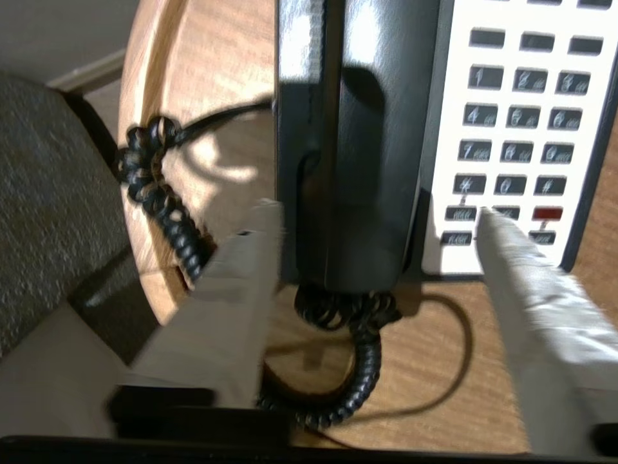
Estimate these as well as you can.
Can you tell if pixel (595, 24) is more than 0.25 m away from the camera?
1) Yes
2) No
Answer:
2
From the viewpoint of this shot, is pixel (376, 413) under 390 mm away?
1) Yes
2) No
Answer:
1
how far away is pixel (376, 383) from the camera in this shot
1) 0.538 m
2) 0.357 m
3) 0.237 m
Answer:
3
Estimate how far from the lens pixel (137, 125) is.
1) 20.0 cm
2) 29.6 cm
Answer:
1
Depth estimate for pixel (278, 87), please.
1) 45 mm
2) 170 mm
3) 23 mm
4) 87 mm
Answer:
2
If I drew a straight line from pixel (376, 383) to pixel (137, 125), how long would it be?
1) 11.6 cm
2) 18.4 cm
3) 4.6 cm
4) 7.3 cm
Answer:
2
